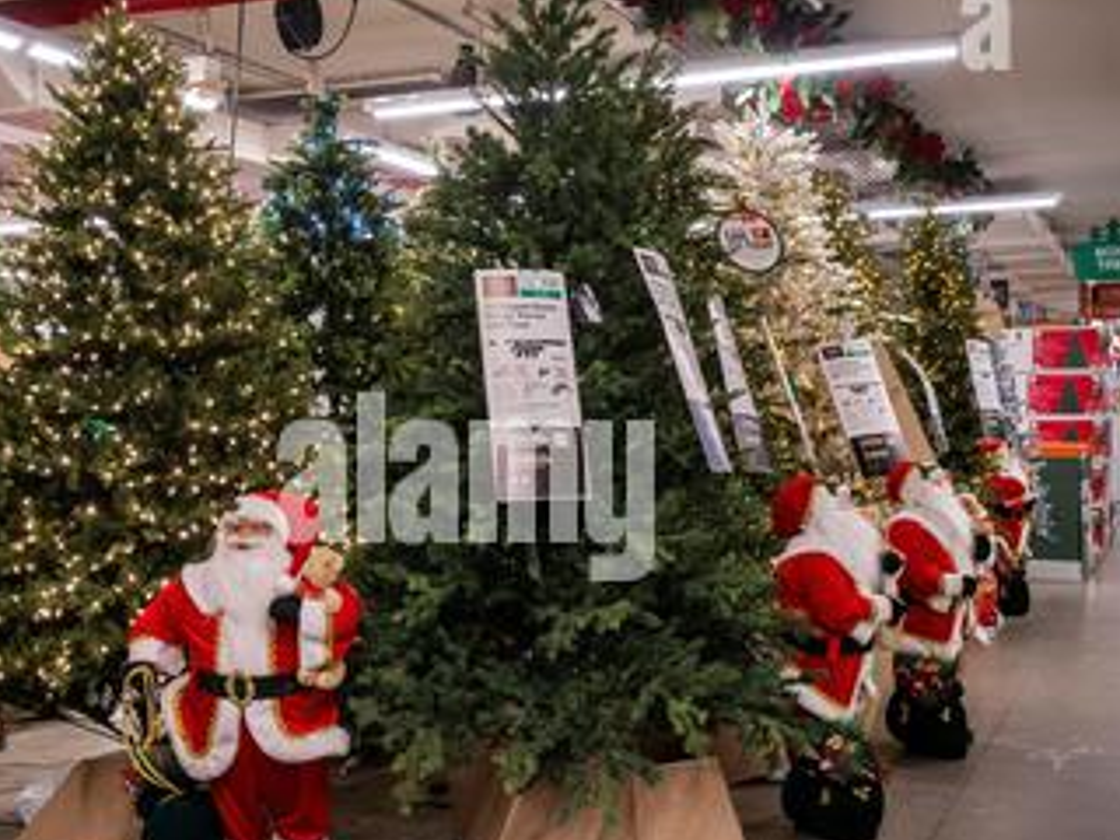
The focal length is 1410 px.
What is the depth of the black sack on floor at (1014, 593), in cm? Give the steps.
Edge pixels: (1013, 568), (1015, 618)
Real size: about 32.7 cm
Apparent size = sqrt((1015 - 1013)^2 + (618 - 568)^2) = 50 px
Distance from the camera = focal length * real size / apparent size = 1410 * 32.7 / 50 = 922.1 cm
